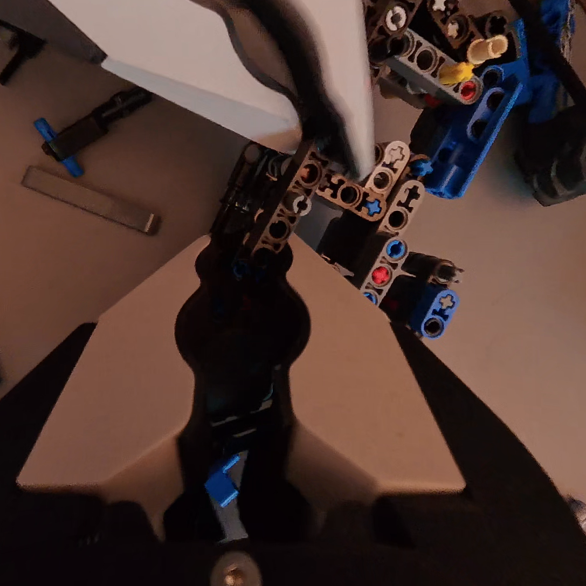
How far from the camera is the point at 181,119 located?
172mm

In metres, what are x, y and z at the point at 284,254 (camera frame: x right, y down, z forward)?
(-0.004, -0.011, 0.121)

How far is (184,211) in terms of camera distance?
17.0 cm

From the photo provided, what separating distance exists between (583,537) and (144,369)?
7.0 centimetres

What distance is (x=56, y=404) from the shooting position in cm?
7.1

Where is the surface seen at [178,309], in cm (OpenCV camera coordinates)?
(-2.7, 0.4, 9.4)

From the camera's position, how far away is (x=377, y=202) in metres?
0.126

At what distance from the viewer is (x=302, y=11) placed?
0.290ft

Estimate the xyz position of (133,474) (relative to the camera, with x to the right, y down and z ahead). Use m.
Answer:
(-0.024, 0.027, 0.063)

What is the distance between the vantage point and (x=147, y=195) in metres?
0.168

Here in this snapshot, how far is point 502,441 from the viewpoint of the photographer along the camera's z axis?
0.076 metres

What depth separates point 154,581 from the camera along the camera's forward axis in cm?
4.9

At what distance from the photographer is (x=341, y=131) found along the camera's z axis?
0.349ft
